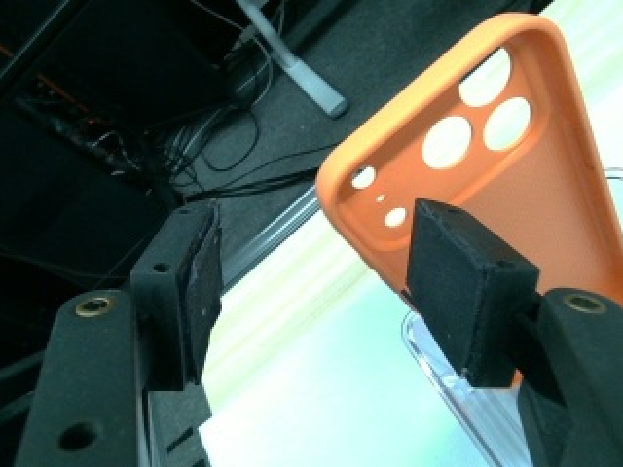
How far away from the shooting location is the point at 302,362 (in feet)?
0.88

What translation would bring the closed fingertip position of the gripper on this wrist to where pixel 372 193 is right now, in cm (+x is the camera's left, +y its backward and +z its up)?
(-1.4, -1.4, 1.4)

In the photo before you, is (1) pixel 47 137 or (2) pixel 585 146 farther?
(1) pixel 47 137

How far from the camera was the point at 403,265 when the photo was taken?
0.430ft

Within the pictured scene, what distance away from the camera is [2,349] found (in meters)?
0.97

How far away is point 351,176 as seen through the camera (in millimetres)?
115

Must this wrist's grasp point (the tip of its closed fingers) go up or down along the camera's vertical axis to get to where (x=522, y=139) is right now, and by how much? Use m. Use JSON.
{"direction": "up", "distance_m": 0.031}

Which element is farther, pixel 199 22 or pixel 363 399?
pixel 199 22

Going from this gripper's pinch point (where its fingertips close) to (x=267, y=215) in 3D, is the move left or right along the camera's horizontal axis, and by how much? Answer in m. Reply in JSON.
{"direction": "left", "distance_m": 0.138}

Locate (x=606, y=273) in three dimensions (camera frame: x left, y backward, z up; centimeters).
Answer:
(-12.0, -17.7, -1.6)

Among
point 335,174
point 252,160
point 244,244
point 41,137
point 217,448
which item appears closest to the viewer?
point 335,174

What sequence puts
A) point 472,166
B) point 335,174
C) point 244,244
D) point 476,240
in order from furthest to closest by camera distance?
point 244,244, point 472,166, point 335,174, point 476,240

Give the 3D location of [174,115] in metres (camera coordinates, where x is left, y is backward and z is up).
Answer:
(0.542, -1.634, 0.464)

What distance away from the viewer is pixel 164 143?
1741 millimetres

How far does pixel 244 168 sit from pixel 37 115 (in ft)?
2.38

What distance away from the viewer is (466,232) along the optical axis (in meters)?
0.09

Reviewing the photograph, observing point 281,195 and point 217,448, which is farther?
point 281,195

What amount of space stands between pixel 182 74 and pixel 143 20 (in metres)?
0.22

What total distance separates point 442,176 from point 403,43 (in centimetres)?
131.6

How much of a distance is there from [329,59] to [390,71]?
0.890ft

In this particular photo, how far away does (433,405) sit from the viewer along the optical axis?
0.22 meters

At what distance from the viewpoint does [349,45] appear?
143.4 cm

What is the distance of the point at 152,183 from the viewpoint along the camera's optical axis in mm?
1487

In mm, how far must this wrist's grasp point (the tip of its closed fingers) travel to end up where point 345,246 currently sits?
198

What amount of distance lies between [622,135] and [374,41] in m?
1.28

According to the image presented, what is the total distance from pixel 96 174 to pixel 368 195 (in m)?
1.24

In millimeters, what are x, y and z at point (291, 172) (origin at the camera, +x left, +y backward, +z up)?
(65, -1305, 189)
